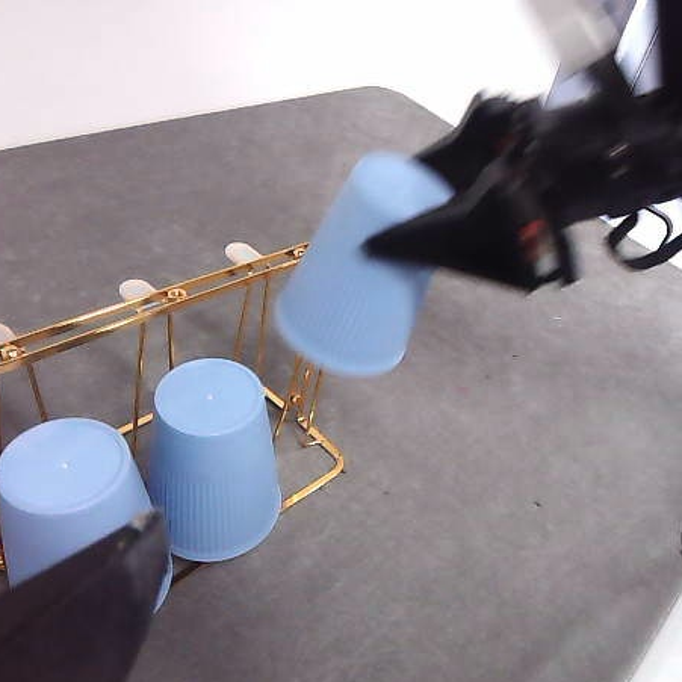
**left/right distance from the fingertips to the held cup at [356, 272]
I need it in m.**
0.037 meters left

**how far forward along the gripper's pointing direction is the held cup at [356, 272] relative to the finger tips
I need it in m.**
0.231 meters

